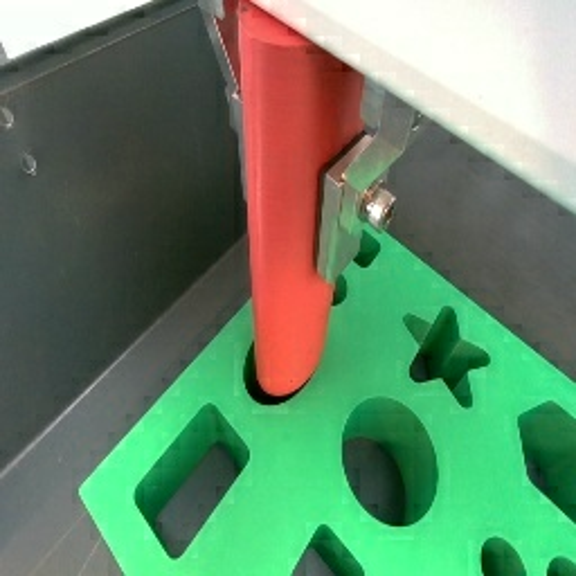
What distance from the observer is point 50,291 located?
21.3cm

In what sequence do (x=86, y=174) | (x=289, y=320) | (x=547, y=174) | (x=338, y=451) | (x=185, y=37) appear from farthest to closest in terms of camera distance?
(x=185, y=37) → (x=86, y=174) → (x=338, y=451) → (x=289, y=320) → (x=547, y=174)

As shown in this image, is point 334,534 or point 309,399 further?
point 309,399

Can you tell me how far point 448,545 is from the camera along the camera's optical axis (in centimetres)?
17.2

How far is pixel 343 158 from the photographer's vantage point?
0.12 m

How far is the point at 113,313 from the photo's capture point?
24.8cm

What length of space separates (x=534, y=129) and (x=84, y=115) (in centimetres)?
21.7

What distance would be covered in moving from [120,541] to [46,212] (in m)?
0.14

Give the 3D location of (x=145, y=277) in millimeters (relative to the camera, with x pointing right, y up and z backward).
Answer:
(-101, 6, -260)

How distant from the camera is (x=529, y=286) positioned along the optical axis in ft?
0.83

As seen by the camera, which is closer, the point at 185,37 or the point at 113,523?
the point at 113,523

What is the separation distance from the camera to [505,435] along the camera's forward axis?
200 mm

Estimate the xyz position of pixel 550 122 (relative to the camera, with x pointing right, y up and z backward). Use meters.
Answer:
(0.048, 0.022, -0.062)

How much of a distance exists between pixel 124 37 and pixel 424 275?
226 millimetres

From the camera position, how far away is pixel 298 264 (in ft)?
0.46

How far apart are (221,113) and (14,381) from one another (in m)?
0.19

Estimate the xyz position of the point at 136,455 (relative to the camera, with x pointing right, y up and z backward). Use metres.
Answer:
(-0.076, -0.065, -0.181)

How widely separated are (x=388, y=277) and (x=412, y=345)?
0.04 meters

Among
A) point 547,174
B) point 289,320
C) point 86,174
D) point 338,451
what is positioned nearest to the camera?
point 547,174

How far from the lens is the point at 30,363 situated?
8.46 inches

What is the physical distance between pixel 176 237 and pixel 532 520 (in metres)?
0.26

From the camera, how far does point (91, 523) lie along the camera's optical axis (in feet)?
0.69

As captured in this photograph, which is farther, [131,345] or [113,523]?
[131,345]
